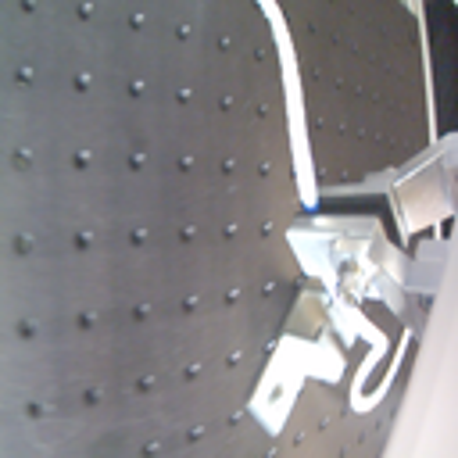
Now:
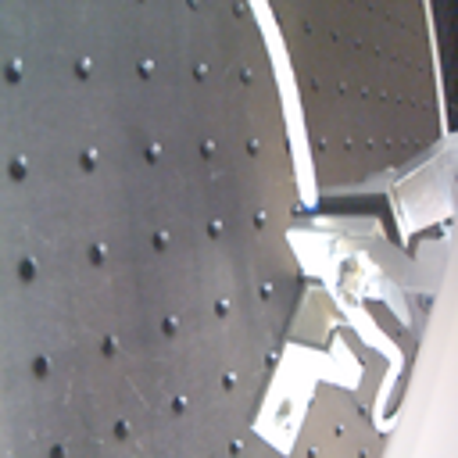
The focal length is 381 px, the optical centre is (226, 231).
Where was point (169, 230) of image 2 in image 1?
[193, 228]
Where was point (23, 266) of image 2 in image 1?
[77, 239]
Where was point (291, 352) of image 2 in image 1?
[286, 342]
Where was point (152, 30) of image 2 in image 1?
[189, 63]
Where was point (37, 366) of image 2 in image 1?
[81, 322]
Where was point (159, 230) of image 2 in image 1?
[185, 226]
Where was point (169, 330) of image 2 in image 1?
[188, 309]
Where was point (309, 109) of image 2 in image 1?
[313, 141]
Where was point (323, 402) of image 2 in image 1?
[311, 395]
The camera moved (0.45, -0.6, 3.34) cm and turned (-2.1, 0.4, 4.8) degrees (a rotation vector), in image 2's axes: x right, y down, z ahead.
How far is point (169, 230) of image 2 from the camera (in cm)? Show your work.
Match in image 1: (193, 228)
Lens distortion: small
Without the rotation = (193, 228) rotated by (2.1, -0.4, -4.8) degrees = (190, 217)
Parallax in x = 190 − 169 = 21 px
Pixels from centre = 190 − 226 = -36 px
Depth = (focal length × move right − pixels from centre × move ahead) / parallax = (381 × 0.45 − (-36) × 3.34) / 21 = (171.45 − (-120.24)) / 21 = 291.69 / 21 = 13.9 cm
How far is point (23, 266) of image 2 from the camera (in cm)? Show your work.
Match in image 1: (77, 239)
Lens distortion: too large to triangulate
Depth ≈ 10.8 cm
